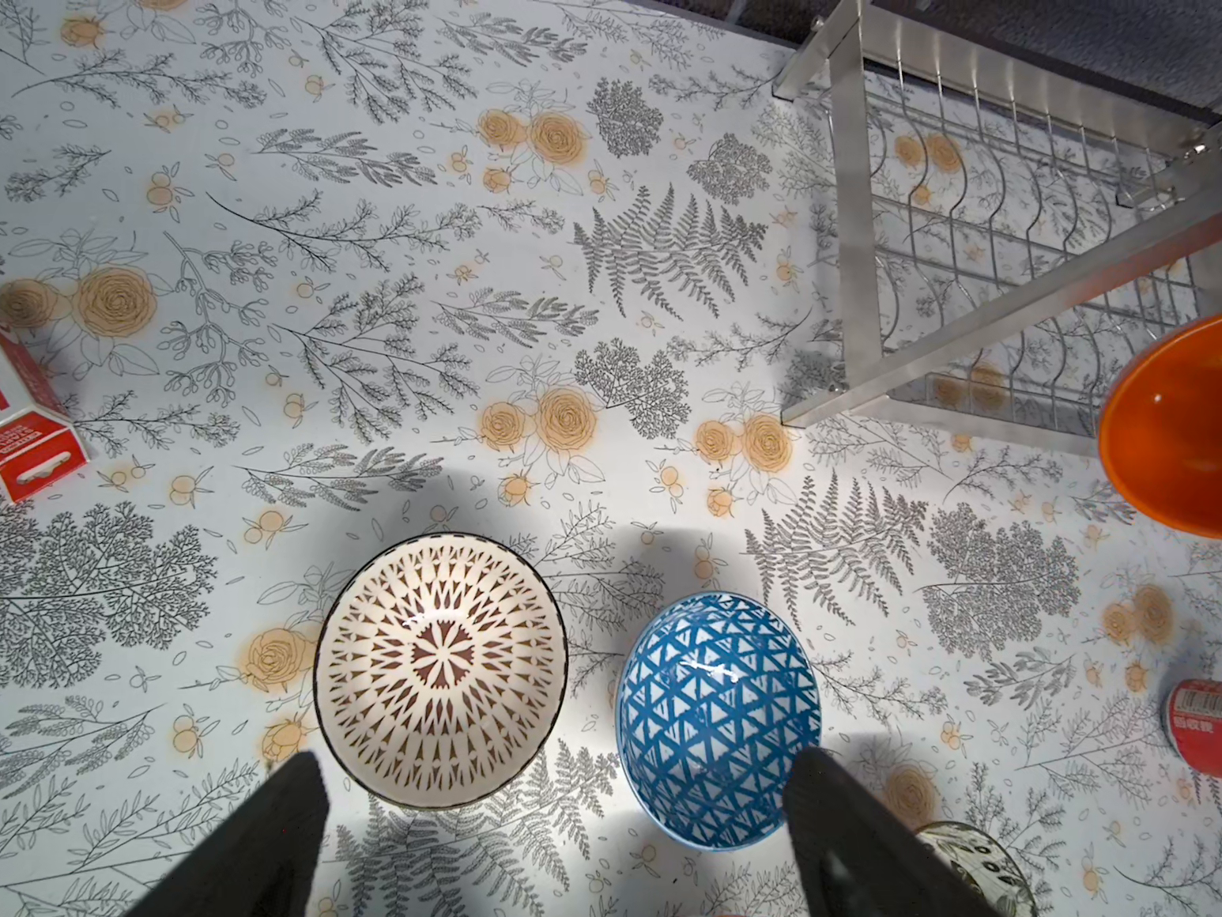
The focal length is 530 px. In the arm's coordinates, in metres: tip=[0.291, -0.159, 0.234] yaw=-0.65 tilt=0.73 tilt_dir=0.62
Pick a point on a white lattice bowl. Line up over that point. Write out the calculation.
White lattice bowl: pixel (443, 671)
Spot straight below the gripper: (451, 658)
Gap right in the picture ≈ -0.004 m
Gap up in the picture ≈ -0.007 m
Picture right, in the arm's axes = (cos(yaw), sin(yaw)) = (cos(-0.65), sin(-0.65)) = (0.796, -0.605)
Picture up, in the arm's axes = (-sin(yaw), cos(yaw)) = (0.605, 0.796)
Move = gap right × picture right + gap up × picture up = -0.004 × (0.796, -0.605) + (-0.007) × (0.605, 0.796) = (-0.007, -0.003) m
Target = tip + move = (0.291, -0.159) + (-0.007, -0.003) = (0.284, -0.162) m
Distance to move = √((-0.007)² + (-0.003)²) = 0.008 m
Lined up already (within 0.02 m)? 0.008 < 0.02, so yes
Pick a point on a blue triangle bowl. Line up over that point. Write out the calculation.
Blue triangle bowl: pixel (717, 719)
Spot straight below the gripper: (451, 658)
Gap right in the picture ≈ 0.158 m
Gap up in the picture ≈ -0.037 m
Picture right, in the arm's axes = (cos(yaw), sin(yaw)) = (cos(-0.65), sin(-0.65)) = (0.796, -0.605)
Picture up, in the arm's axes = (-sin(yaw), cos(yaw)) = (0.605, 0.796)
Move = gap right × picture right + gap up × picture up = 0.158 × (0.796, -0.605) + (-0.037) × (0.605, 0.796) = (0.103, -0.125) m
Target = tip + move = (0.291, -0.159) + (0.103, -0.125) = (0.394, -0.284) m
Distance to move = √(0.103² + (-0.125)²) = 0.162 m
Lined up already (within 0.02 m)? 0.162 ≥ 0.02, so no
